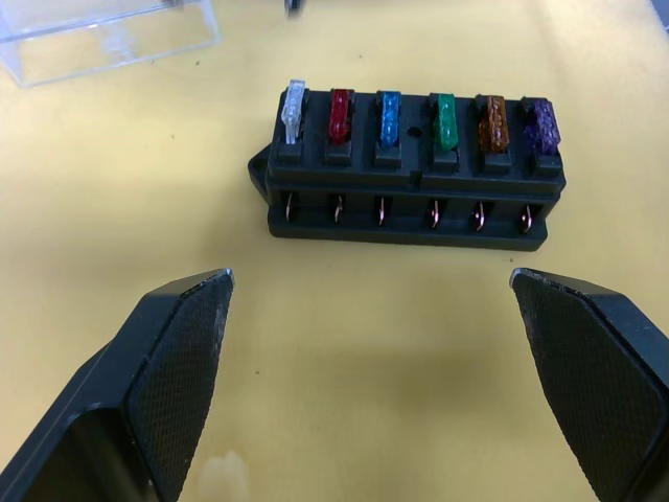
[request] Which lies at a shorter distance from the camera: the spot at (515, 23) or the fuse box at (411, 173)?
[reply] The fuse box at (411, 173) is nearer the lens.
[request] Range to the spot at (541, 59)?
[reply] It's 18.2cm away.
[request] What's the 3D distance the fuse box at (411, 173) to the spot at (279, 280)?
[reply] Around 5.5cm, point to point.
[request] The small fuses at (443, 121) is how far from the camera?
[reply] About 12.4cm from the camera.
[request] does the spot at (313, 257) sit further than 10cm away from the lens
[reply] Yep.
